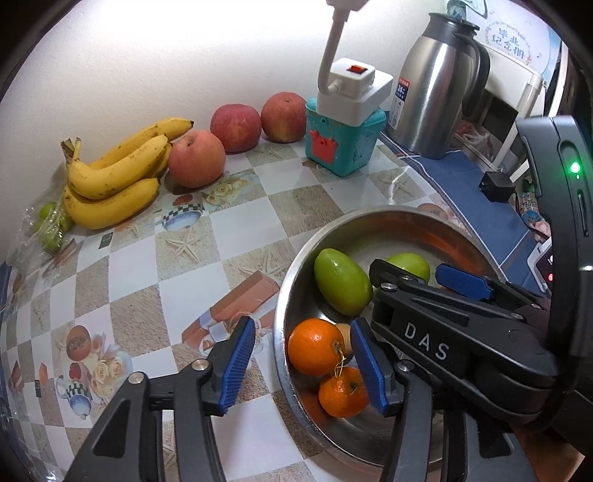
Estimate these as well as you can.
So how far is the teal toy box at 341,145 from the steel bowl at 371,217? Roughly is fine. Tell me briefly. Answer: My estimate is 0.10 metres.
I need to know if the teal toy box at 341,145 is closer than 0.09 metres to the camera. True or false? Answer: False.
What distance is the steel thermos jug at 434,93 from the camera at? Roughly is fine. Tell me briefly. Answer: Depth: 0.24 metres.
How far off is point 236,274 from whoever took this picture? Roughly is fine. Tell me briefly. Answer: Close to 0.20 metres.
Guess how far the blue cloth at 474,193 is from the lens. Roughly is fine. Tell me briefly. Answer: I'd say 0.29 metres.
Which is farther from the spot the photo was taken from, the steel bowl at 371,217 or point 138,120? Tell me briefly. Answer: point 138,120
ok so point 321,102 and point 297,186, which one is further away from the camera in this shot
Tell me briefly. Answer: Looks like point 297,186.
